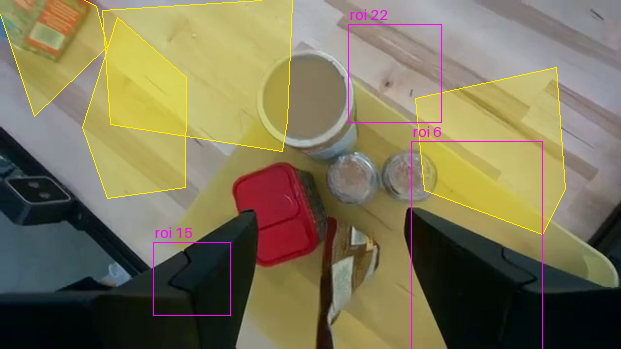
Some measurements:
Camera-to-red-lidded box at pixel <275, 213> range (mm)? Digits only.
214
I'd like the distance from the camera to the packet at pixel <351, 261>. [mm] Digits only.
234
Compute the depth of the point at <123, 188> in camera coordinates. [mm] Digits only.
334
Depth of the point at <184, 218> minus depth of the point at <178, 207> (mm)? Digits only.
-72
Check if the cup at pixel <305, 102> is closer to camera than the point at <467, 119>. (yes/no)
yes
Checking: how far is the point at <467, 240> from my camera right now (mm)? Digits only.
83
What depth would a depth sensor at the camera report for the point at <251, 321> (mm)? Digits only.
298
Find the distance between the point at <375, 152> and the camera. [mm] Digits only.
284
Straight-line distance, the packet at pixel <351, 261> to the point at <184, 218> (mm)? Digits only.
133
